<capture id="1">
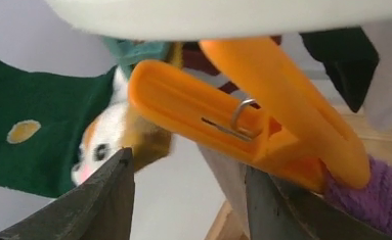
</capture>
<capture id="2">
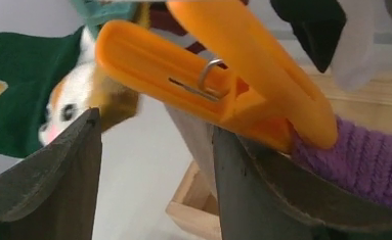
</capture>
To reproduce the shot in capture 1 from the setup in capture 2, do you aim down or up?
up
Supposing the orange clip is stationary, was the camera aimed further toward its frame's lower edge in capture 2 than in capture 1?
yes
